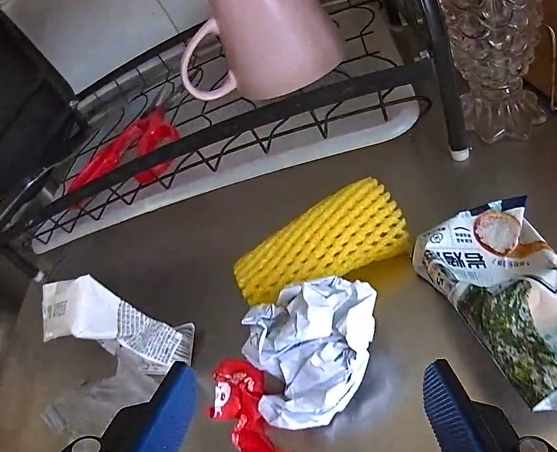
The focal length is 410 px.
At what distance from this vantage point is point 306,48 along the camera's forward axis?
0.891 ft

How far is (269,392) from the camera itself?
0.183 metres

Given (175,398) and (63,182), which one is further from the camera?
(63,182)

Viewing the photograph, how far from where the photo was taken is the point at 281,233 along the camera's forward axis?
0.216 metres

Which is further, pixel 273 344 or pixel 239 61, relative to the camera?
pixel 239 61

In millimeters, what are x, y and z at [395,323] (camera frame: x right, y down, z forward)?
(57, 47, 189)

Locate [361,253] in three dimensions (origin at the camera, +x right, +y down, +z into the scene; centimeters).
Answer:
(4.2, 1.3, 20.1)

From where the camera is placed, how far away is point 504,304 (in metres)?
0.129

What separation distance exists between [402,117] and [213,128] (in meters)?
0.111

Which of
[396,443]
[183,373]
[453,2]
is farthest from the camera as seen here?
[453,2]

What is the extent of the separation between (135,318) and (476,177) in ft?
0.679

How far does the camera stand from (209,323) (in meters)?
0.239

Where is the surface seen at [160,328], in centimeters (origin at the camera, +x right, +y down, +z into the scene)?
(-6.4, 5.4, 20.5)

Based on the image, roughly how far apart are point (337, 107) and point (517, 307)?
0.570 ft

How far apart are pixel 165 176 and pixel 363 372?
196mm

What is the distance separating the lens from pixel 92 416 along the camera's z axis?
173 millimetres

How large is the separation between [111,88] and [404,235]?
0.430 m

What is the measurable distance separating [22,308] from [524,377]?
17.08 inches

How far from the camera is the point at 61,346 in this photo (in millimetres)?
292

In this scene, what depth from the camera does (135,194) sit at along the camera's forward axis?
0.292 m

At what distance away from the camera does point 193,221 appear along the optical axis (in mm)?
308

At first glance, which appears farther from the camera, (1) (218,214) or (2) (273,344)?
(1) (218,214)

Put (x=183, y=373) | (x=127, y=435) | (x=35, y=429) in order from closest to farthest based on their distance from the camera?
(x=127, y=435) < (x=183, y=373) < (x=35, y=429)
